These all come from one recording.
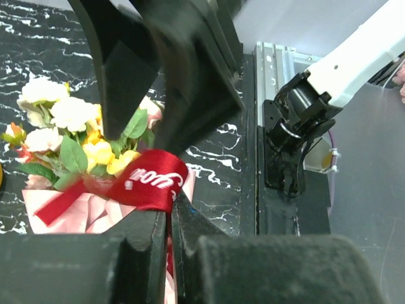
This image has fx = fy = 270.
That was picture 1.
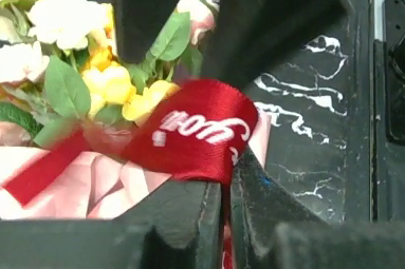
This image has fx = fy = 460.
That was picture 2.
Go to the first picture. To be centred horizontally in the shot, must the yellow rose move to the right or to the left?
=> right
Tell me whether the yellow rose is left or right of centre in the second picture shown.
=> left
